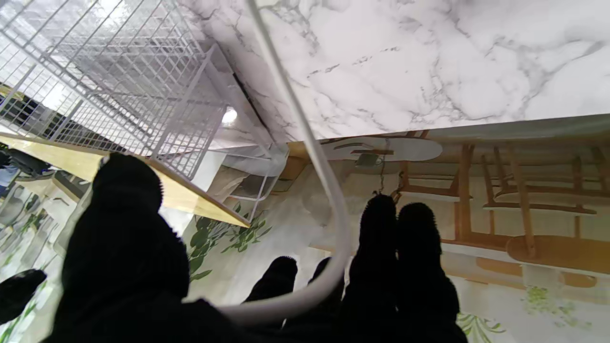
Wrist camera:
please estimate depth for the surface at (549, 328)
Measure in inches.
Maybe 13.9 in.
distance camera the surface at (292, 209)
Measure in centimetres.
That's 76.7 cm.
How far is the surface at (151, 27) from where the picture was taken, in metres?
It's roughly 0.345 m from the lens.
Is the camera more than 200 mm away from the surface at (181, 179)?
Yes.
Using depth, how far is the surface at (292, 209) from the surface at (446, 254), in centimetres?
About 41.3 cm apart.
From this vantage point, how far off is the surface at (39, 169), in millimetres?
Close to 1897 mm.
